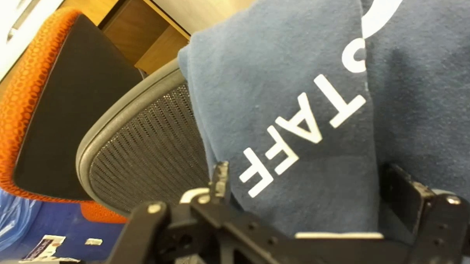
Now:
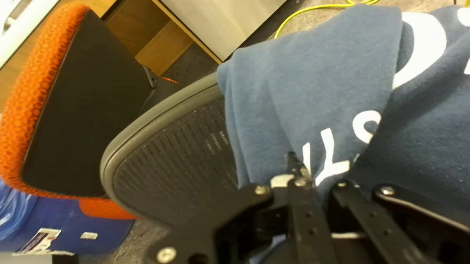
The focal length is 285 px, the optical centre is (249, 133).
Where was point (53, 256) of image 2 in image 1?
[60, 263]
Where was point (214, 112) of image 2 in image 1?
[176, 100]
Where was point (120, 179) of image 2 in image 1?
[95, 174]
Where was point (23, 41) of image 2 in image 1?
[24, 50]
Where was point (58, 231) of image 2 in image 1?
[63, 237]
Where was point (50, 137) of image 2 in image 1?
[42, 140]
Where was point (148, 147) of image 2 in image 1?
[118, 140]
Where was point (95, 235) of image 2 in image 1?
[100, 241]
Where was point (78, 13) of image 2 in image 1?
[70, 17]
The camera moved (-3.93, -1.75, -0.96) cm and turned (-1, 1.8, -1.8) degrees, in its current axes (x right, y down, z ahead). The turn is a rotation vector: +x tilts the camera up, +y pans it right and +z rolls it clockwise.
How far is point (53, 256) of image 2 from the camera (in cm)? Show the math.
Same point in image 1: (60, 263)
Lens distortion: small
Corrected for the turn = (60, 263) rotated by (1, -1.8, 1.8) degrees = (44, 254)
Disparity in x = 44 − 53 = -9 px, too small to triangulate
Depth ≈ 154.9 cm
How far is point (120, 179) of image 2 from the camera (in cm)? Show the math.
Same point in image 1: (95, 174)
Lens distortion: small
Corrected for the turn = (95, 174) rotated by (1, -1.8, 1.8) degrees = (82, 165)
Disparity in x = 82 − 120 = -38 px
Pixels from centre = 82 − 249 = -167 px
Depth = (focal length × move right − pixels from centre × move ahead) / disparity = (285 × (-3.93) − (-167) × (-0.96)) / (-38) = (-1120.05 − 160.32) / (-38) = -1280.37 / (-38) = 33.7 cm
